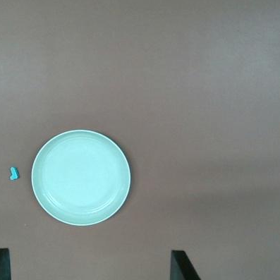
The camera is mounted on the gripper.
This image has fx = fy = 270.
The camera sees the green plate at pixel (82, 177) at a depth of 0.570 m.
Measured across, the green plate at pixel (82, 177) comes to 0.200 m.
